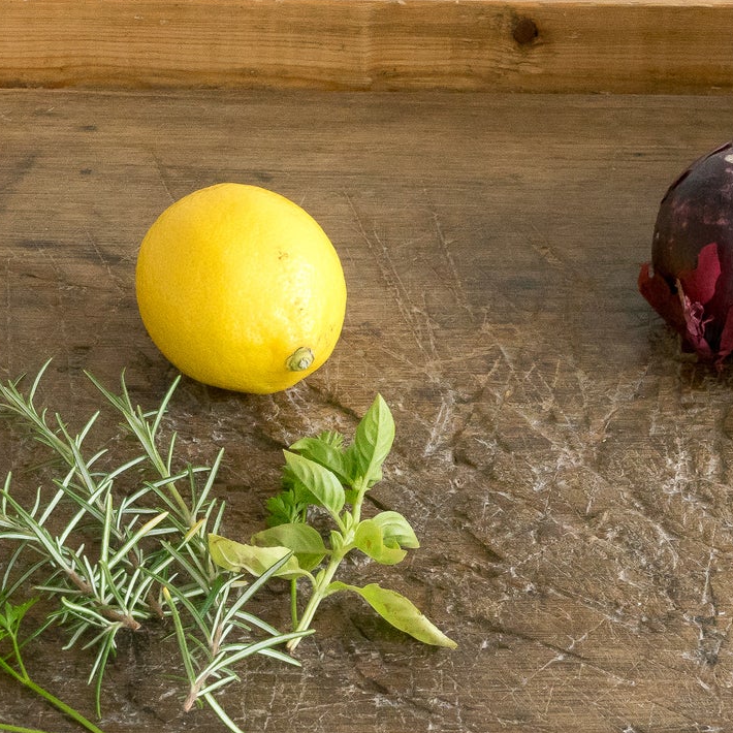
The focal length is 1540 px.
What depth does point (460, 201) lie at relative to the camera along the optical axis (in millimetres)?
756

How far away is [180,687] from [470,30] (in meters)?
0.43

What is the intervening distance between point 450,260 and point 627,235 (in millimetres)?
86

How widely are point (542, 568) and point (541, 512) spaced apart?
1.2 inches

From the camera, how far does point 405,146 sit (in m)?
0.79

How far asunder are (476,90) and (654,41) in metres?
0.10

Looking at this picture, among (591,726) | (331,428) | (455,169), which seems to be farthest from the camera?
(455,169)

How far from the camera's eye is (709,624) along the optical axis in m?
0.54

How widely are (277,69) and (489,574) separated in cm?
38

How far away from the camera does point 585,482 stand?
0.60 m

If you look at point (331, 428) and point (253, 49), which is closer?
point (331, 428)

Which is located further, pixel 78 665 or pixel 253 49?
pixel 253 49

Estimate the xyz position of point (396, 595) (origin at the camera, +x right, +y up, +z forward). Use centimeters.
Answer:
(1, -8, 53)

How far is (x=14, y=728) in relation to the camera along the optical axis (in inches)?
20.3

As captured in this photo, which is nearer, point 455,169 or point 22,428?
point 22,428

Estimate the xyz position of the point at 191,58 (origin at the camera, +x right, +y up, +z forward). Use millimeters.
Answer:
(-95, 167, 845)

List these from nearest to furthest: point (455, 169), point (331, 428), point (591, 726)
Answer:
point (591, 726) < point (331, 428) < point (455, 169)

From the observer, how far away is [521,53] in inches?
32.3

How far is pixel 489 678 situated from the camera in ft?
1.71

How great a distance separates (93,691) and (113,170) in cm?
34

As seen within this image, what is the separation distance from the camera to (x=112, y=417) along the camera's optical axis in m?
0.64

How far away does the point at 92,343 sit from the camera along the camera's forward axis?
69 cm

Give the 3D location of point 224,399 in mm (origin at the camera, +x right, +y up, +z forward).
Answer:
(-60, -14, 651)
